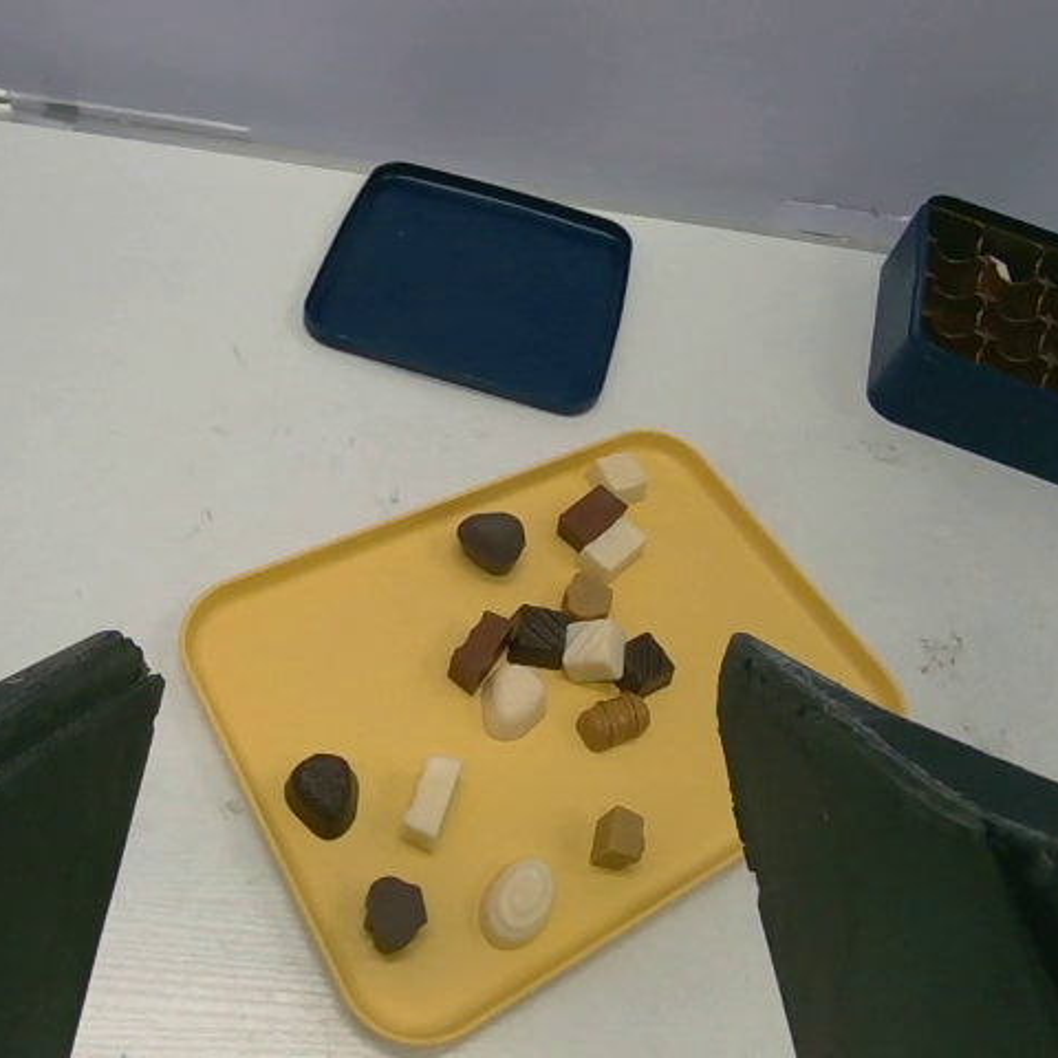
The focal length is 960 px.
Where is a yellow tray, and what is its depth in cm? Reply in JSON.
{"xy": [322, 638], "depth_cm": 45.0}
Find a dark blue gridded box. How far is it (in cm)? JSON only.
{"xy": [1030, 364], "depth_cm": 59.8}
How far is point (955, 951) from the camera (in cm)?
7.5
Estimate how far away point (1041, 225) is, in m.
0.66
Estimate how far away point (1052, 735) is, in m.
0.49
